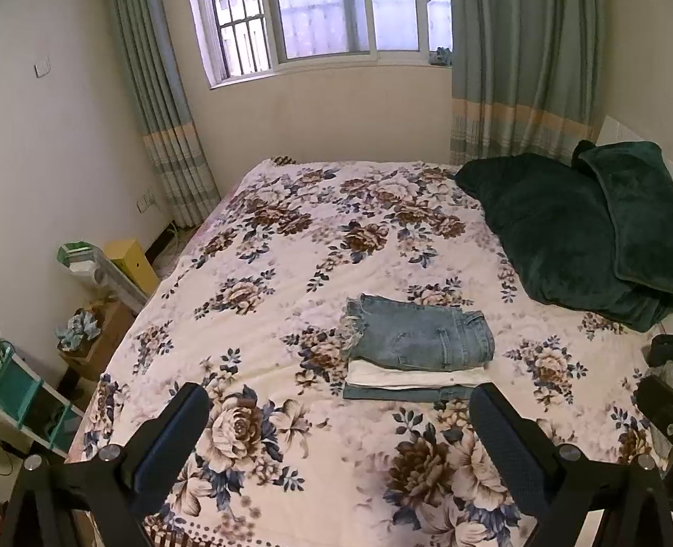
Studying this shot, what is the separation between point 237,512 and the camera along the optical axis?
0.501 metres

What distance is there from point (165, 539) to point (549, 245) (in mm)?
1287

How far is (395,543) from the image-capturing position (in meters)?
0.438

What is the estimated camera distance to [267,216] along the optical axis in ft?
4.292

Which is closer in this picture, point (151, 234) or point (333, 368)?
point (333, 368)

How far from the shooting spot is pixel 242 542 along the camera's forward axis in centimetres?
44.8

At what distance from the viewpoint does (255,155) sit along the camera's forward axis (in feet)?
6.372

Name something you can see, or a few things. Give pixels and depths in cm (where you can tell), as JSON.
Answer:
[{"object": "teal shelf", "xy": [19, 396]}, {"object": "floral bedspread", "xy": [325, 261], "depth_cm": 105.6}]

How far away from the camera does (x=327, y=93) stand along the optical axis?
1603mm

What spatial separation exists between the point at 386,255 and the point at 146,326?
0.868m

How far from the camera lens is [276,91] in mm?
1640

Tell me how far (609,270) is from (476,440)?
2.140ft

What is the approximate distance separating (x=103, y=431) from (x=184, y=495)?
37.7cm

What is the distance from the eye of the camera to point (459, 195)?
128.1 cm

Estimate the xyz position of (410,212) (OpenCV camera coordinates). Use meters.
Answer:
(0.294, -0.246, 1.228)

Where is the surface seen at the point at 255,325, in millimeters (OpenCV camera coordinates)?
(-230, 145, 877)

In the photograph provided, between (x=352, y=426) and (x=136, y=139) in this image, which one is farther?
(x=136, y=139)

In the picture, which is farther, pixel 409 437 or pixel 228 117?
pixel 228 117
